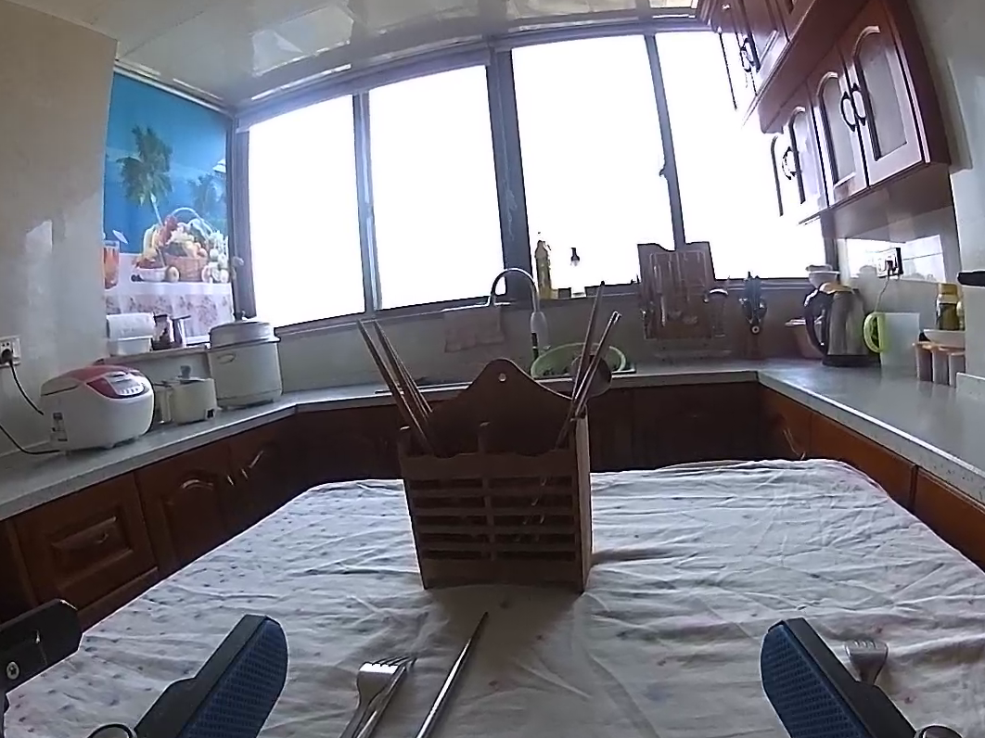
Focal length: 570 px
Side to side, the width of the slatted wooden utensil holder is about 15.1 centimetres.
Comparing how far the kettle and the metal chopstick at pixel (428,723) are from the camera, the nearer is the metal chopstick.
